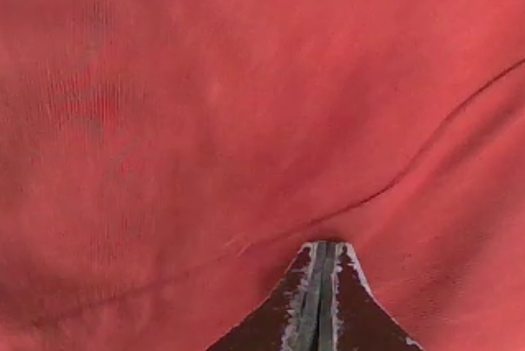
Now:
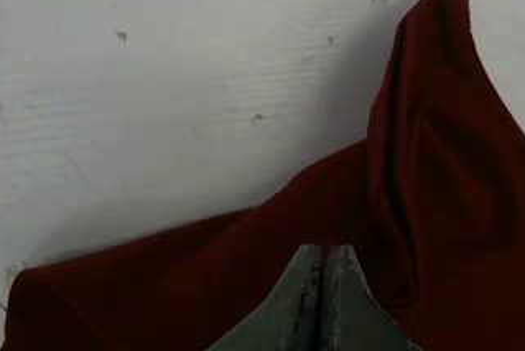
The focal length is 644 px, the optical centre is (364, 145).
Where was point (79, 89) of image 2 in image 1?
out of view
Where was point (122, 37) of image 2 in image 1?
out of view
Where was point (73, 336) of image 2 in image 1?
out of view
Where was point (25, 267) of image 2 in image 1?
out of view
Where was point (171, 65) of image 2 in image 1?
out of view
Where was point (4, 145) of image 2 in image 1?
out of view
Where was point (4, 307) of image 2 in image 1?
out of view
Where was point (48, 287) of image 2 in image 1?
out of view
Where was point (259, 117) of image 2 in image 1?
out of view
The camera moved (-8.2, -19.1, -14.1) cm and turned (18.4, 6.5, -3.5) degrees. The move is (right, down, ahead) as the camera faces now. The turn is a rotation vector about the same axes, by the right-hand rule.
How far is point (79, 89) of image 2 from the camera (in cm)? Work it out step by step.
Match in image 1: out of view, so can't triangulate
Depth ≈ 22.8 cm
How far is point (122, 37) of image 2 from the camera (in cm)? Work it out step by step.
Match in image 1: out of view, so can't triangulate
Depth ≈ 23.0 cm
